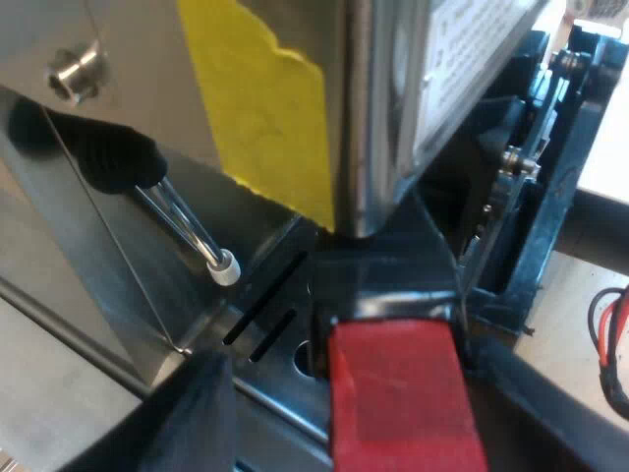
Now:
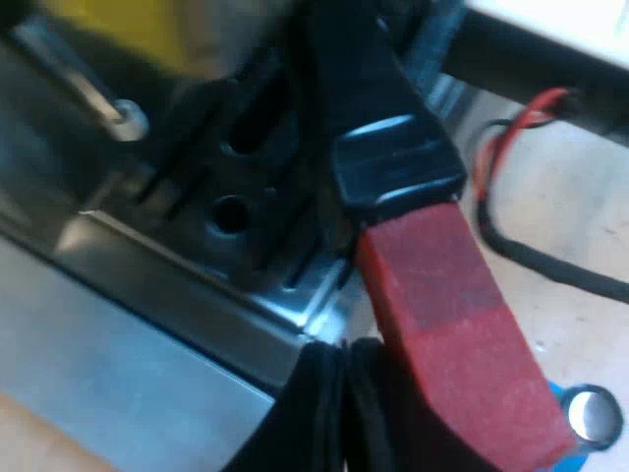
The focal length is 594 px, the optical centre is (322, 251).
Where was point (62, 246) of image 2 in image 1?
[156, 382]
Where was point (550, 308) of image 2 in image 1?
out of view
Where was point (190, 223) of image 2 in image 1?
[273, 364]
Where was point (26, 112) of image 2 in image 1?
[143, 259]
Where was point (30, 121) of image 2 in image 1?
[145, 267]
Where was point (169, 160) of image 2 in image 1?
[257, 304]
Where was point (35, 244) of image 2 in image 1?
[129, 380]
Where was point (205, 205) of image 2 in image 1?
[289, 346]
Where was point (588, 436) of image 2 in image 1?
out of view
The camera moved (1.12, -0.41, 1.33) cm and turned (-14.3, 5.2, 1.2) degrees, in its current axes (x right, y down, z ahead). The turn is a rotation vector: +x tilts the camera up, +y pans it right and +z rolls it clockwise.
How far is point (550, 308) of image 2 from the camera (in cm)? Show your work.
Match in image 1: out of view, so can't triangulate
Depth by eye ~ 30.8 cm
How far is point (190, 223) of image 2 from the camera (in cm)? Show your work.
Match in image 1: (273, 364)
Lens distortion: small
With the camera's turn undone = (273, 364) rotated by (14.3, -5.2, -1.2) degrees = (220, 216)
Disparity in x = 220 - 190 = 30 px
Pixels from centre = 220 - 322 = -102 px
Depth = (focal length * move right - pixels from centre * move ahead) / disparity = (594 * 1.12 - (-102) * 1.33) / 30 = (665.28 - (-135.66)) / 30 = 800.94 / 30 = 26.7 cm
